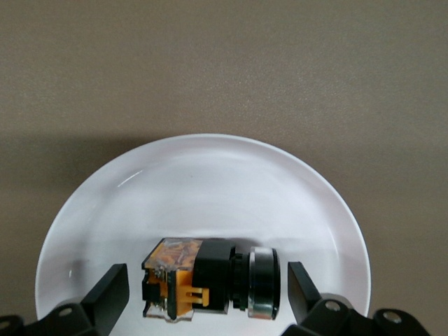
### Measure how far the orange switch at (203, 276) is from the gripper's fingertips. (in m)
0.037

